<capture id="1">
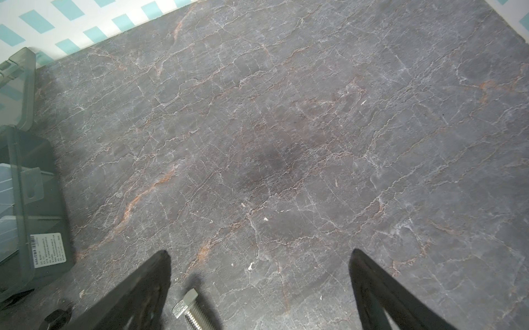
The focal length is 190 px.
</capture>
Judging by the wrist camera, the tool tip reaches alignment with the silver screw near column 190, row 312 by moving down.
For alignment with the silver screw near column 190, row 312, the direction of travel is left.
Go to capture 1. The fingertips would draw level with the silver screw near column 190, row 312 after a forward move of 35 mm.
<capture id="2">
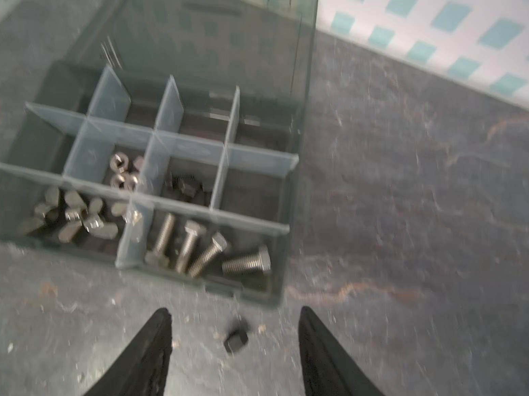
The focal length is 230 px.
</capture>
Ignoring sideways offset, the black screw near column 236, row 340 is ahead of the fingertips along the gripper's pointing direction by 71 mm.
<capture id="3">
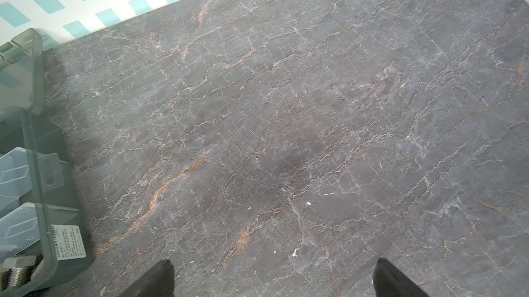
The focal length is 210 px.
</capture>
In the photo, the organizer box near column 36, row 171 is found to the left of the gripper.
